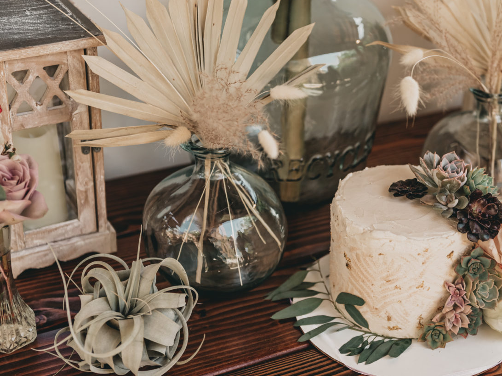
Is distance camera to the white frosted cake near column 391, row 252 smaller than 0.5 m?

No.

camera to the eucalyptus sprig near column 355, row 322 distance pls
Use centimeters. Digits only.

94.5

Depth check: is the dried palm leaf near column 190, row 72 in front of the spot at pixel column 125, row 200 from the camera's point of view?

Yes.

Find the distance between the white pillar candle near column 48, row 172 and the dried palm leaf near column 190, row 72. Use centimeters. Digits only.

20.0

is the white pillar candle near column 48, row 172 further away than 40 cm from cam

Yes.

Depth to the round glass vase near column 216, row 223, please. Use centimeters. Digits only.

95.0

